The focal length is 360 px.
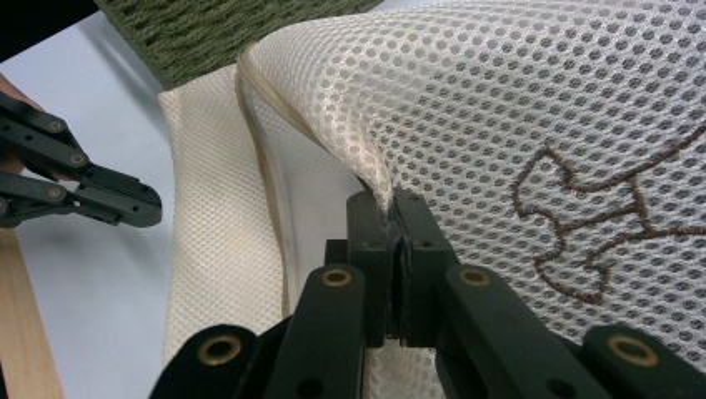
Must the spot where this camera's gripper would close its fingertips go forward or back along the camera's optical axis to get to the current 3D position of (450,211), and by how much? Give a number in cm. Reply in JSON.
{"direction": "forward", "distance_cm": 2.5}

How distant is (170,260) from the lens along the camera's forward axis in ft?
0.831

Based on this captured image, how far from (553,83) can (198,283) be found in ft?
0.722

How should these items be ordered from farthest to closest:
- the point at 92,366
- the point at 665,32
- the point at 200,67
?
1. the point at 200,67
2. the point at 92,366
3. the point at 665,32

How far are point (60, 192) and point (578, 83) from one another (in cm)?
23.6

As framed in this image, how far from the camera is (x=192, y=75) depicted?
283mm

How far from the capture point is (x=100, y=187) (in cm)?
19.8

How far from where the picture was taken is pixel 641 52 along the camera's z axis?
0.108 m

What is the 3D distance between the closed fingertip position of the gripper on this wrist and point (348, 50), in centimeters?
5.6

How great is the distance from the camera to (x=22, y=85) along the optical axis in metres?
0.380

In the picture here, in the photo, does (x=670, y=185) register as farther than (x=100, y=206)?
No

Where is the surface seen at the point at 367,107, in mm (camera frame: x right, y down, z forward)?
(5, -31, 122)

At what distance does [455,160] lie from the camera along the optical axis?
0.434ft

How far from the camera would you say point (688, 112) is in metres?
0.106

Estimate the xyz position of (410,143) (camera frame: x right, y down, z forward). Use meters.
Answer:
(0.021, -0.020, 0.133)

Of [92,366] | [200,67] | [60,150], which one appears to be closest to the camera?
[60,150]

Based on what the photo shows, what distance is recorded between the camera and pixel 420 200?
103 millimetres

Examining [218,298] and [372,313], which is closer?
[372,313]

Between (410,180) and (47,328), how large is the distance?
0.270m

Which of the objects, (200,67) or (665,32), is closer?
(665,32)

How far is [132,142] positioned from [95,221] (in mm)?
78

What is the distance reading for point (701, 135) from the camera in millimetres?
106

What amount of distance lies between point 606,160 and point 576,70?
0.032 meters

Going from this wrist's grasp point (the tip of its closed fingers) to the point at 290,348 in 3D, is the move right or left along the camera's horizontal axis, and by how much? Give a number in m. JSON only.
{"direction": "left", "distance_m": 0.018}

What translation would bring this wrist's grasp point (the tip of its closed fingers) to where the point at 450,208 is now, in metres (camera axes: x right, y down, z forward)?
(0.028, -0.003, 0.025)

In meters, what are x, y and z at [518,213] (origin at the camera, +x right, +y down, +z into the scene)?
(0.060, 0.005, 0.130)

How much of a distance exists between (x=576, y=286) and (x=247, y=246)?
18.6cm
